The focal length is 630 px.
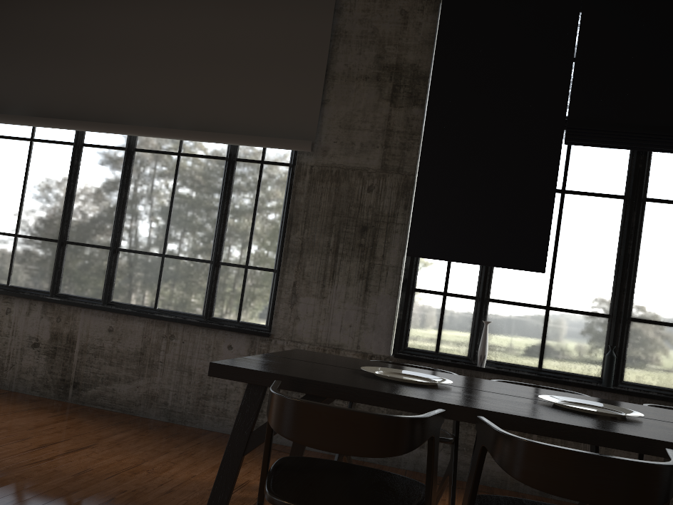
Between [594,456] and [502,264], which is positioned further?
[502,264]

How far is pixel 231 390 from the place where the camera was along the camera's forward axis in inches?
234

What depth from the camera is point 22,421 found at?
5.26m

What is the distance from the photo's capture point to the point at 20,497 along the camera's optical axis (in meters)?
3.57

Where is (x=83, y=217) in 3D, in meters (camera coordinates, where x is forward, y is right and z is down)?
(6.57, -2.63, -0.36)

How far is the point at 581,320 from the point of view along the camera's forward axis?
5469 mm

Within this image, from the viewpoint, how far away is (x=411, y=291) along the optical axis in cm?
577

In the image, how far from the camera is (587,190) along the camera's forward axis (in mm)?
5580

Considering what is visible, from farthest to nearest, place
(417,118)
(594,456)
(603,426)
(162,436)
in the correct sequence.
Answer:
(417,118), (162,436), (603,426), (594,456)

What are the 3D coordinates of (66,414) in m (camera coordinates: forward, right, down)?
(5.74, -2.48, 1.49)

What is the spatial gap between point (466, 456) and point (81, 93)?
17.1ft

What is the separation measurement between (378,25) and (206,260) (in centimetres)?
278

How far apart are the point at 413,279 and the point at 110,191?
10.7 feet

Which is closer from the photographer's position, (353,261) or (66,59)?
(353,261)

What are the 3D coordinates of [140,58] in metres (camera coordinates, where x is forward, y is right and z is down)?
(6.47, -1.99, -1.96)

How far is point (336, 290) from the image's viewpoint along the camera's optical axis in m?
5.83

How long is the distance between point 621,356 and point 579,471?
3564 mm

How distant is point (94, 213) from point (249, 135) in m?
1.87

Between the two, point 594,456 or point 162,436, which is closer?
point 594,456

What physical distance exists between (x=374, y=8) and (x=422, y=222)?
2084 mm

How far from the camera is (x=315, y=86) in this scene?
605cm

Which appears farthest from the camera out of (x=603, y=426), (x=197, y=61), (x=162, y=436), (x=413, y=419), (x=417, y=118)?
(x=197, y=61)

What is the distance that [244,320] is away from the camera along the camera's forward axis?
6.09m
